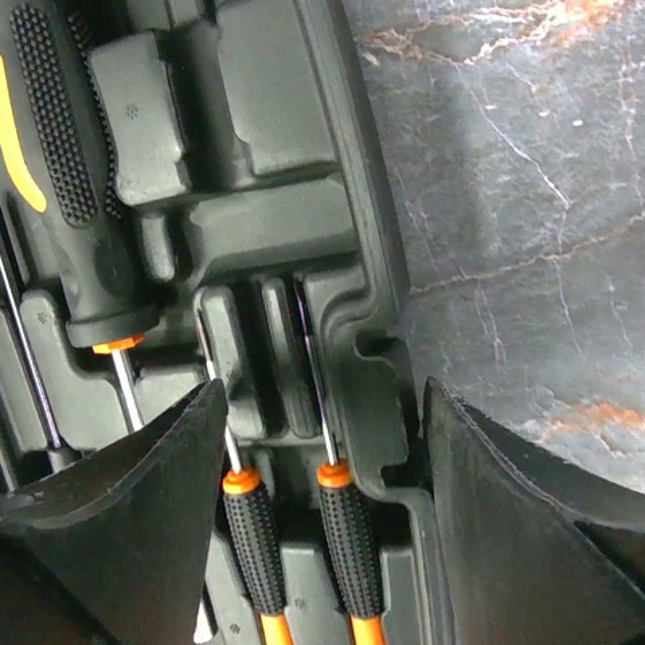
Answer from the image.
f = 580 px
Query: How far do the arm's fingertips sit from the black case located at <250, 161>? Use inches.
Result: about 2.3 in
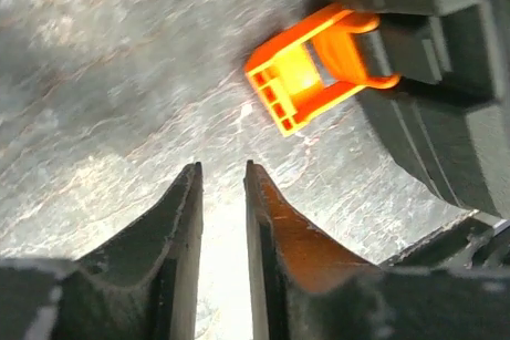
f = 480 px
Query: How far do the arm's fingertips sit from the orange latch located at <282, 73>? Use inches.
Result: about 2.1 in
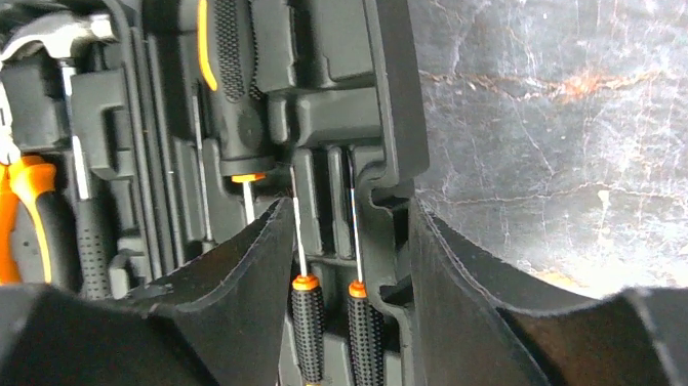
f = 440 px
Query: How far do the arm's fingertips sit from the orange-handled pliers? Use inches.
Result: about 8.4 in
